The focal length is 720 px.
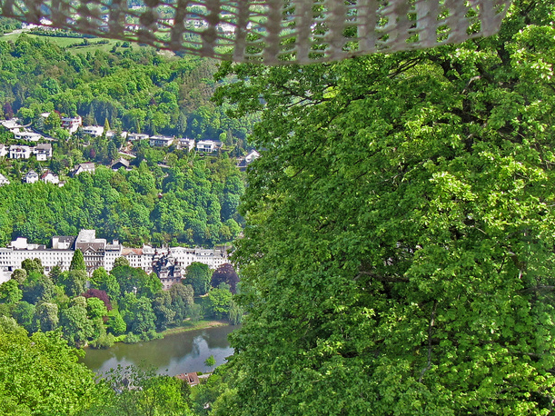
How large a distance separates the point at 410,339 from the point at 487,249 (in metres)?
0.72

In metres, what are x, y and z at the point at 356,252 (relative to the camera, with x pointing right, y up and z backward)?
(0.47, -0.28, -4.52)

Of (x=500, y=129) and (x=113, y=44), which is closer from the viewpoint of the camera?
(x=113, y=44)

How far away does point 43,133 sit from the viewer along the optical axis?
3.64 meters

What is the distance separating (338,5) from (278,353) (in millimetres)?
4281

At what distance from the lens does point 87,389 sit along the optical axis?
7460 millimetres

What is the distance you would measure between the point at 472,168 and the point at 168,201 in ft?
5.69

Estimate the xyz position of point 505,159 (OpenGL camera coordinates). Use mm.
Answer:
(1165, 237, -3992)

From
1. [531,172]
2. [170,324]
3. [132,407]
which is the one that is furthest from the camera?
[132,407]

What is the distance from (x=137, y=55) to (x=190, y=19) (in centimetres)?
77

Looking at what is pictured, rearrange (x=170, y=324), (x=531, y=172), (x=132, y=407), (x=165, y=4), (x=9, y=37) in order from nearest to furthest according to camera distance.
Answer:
(x=165, y=4), (x=9, y=37), (x=531, y=172), (x=170, y=324), (x=132, y=407)

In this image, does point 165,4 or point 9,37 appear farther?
point 9,37

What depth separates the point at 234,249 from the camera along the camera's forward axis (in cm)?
559

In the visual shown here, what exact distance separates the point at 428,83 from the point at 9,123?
2414 mm

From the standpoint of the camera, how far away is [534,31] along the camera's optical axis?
156 inches

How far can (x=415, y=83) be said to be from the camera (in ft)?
14.8

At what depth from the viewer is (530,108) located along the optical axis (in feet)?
13.1

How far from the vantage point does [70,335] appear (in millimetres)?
6317

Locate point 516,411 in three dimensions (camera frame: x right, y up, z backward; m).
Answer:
(1.37, -1.20, -4.31)

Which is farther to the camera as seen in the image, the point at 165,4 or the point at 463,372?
the point at 463,372

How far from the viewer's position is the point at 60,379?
756 centimetres

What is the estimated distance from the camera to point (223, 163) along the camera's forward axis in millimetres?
4546

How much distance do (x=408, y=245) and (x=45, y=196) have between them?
2.42 m
